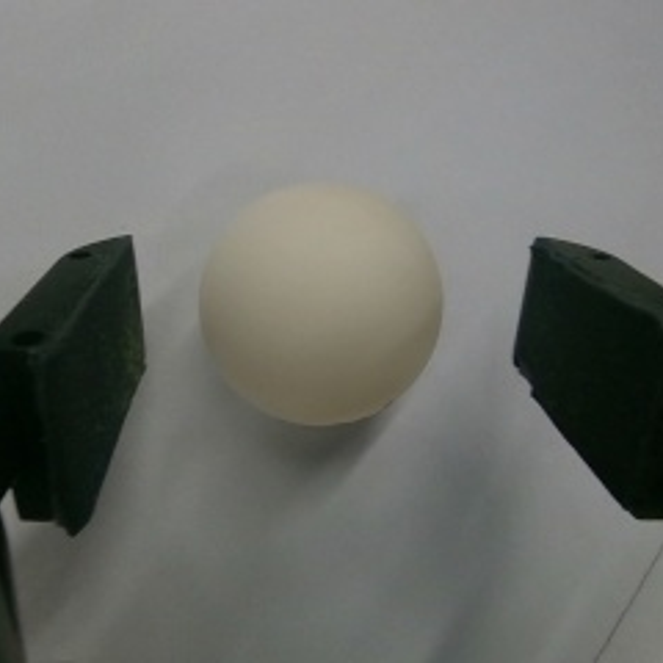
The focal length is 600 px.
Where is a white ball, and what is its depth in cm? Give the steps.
Pixel: (324, 285)
Edge pixels: (200, 305), (440, 305)
Size in pixels = 440 - 200 = 240 px
Physical size ≈ 3.7 cm
Depth = focal length * physical size / size in pixels = 600 * 3.7 / 240 = 9.2 cm
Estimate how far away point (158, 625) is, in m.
0.099
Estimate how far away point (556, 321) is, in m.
0.092
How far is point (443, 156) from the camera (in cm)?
13.9
